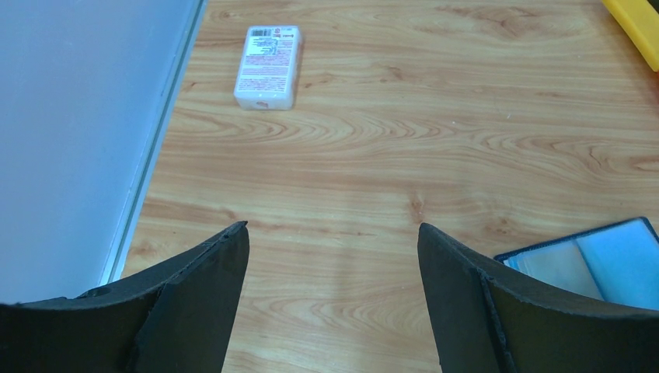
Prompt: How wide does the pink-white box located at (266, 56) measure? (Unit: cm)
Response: That'd be about 7.3 centimeters.

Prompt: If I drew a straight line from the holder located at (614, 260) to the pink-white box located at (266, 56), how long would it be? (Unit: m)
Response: Around 0.440 meters.

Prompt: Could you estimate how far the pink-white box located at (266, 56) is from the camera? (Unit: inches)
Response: Close to 16.6 inches.

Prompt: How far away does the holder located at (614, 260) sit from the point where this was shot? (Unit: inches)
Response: The depth is 12.7 inches.

